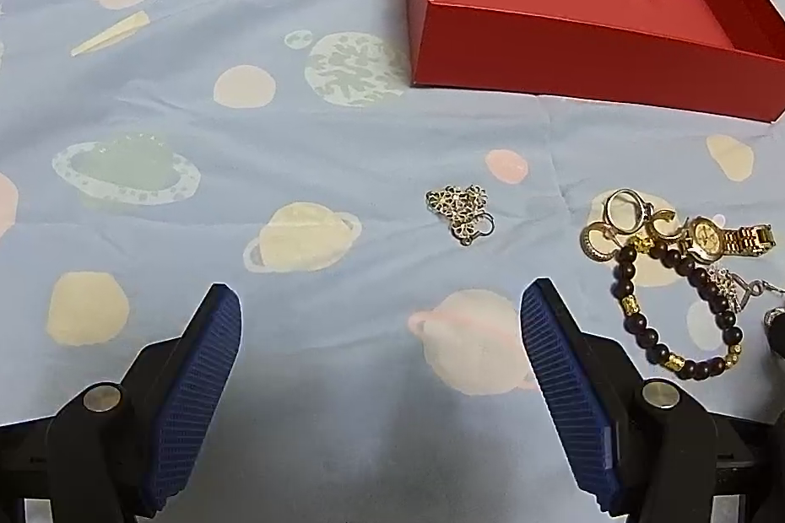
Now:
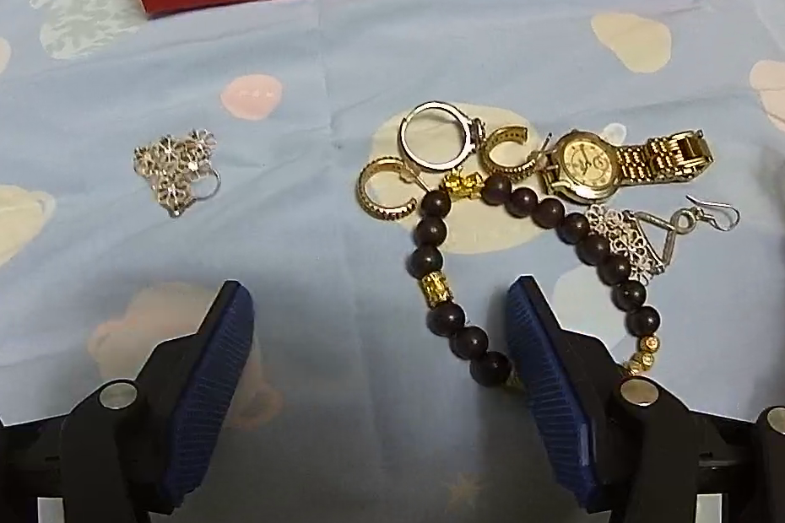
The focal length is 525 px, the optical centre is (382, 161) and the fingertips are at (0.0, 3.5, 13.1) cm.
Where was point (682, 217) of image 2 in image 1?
[755, 285]
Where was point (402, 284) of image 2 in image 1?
[608, 302]
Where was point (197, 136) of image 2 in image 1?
[474, 189]
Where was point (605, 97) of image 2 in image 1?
[715, 195]
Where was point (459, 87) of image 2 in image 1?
[635, 178]
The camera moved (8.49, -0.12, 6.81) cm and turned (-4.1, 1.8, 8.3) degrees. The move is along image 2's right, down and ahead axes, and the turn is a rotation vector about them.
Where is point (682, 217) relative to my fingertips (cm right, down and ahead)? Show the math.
Same point in image 1: (755, 285)
Lens distortion: too large to triangulate
Depth by eye ≈ 13.6 cm
Right of the camera ≈ 8.8 cm
Down from the camera ≈ 1.6 cm
From the fingertips = (right, down, depth) − fingertips = (8.8, 1.6, 13.6) − (0.0, 3.5, 13.1) = (8.8, -1.9, 0.5) cm
Between the fingers? no
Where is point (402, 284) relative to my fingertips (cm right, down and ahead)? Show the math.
Same point in image 1: (608, 302)
Lens distortion: too large to triangulate
Depth by eye ≈ 12.5 cm
Right of the camera = (x − centre x) × depth / focal length = (402 − 382) × 12.5 / 525 = 0.5 cm
Down from the camera = (y − centre y) × depth / focal length = (284 − 161) × 12.5 / 525 = 2.9 cm
From the fingertips = (right, down, depth) − fingertips = (0.5, 2.9, 12.5) − (0.0, 3.5, 13.1) = (0.5, -0.6, -0.6) cm
Between the fingers? yes
